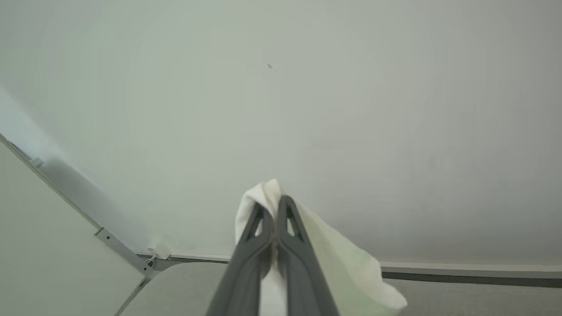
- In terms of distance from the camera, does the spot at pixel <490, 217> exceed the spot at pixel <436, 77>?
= Yep
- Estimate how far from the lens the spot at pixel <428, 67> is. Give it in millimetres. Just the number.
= 331
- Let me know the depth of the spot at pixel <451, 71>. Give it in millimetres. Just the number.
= 322
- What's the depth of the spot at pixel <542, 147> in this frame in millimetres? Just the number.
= 313
